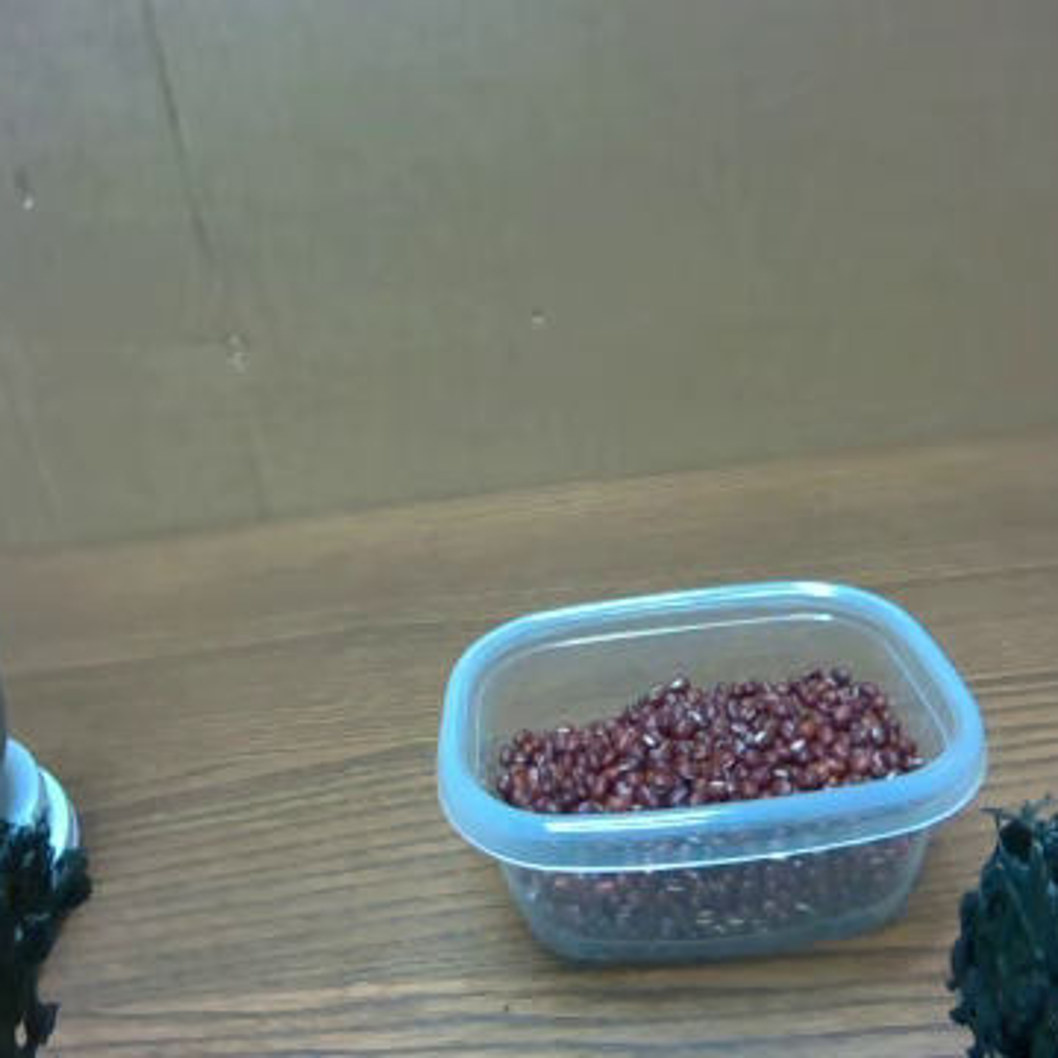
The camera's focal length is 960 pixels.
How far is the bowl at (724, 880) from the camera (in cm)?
26.5
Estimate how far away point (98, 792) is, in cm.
40.6
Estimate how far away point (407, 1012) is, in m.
0.290
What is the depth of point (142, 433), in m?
0.623
